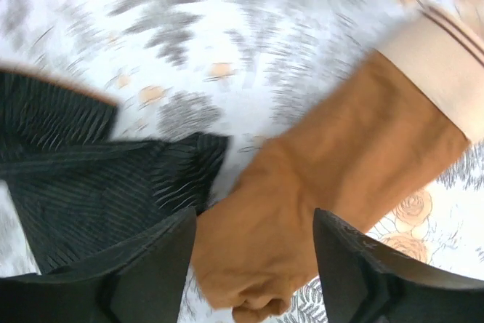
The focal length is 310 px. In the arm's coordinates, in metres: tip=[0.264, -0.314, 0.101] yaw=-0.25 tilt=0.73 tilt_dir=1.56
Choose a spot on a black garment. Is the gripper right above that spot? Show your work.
Black garment: at (97, 188)
Going straight down, the gripper lands at: (274, 188)
Offset right in the image ≈ -0.137 m
Offset up in the image ≈ -0.005 m
Image right, in the arm's axes = (cos(yaw), sin(yaw)) = (cos(-0.25), sin(-0.25)) = (0.969, -0.247)
Image up, in the arm's axes = (-sin(yaw), cos(yaw)) = (0.247, 0.969)
Move = offset right × image right + offset up × image up = -0.137 × (0.969, -0.247) + (-0.005) × (0.247, 0.969) = (-0.134, 0.029) m
Target = tip + move = (0.264, -0.314) + (-0.134, 0.029) = (0.130, -0.285) m
Distance to move = √((-0.134)² + 0.029²) = 0.137 m
Lined up (within 0.02 m)? 0.137 ≥ 0.02, so no
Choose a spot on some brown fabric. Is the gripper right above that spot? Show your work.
Brown fabric: at (375, 142)
Going straight down, the gripper lands at: (274, 188)
Offset right in the image ≈ 0.065 m
Offset up in the image ≈ 0.034 m
Image right, in the arm's axes = (cos(yaw), sin(yaw)) = (cos(-0.25), sin(-0.25)) = (0.969, -0.247)
Image up, in the arm's axes = (-sin(yaw), cos(yaw)) = (0.247, 0.969)
Move = offset right × image right + offset up × image up = 0.065 × (0.969, -0.247) + 0.034 × (0.247, 0.969) = (0.071, 0.017) m
Target = tip + move = (0.264, -0.314) + (0.071, 0.017) = (0.335, -0.297) m
Distance to move = √(0.071² + 0.017²) = 0.073 m
Lined up (within 0.02 m)? 0.073 ≥ 0.02, so no
